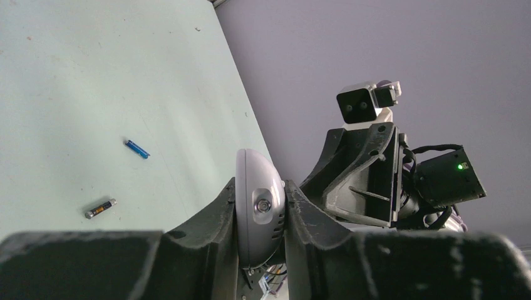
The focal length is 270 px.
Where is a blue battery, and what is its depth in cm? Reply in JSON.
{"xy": [129, 144], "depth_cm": 44.2}
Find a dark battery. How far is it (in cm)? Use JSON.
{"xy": [96, 210], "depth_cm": 36.2}
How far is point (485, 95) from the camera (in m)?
0.691
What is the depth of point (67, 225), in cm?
33.4
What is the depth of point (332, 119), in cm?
85.3
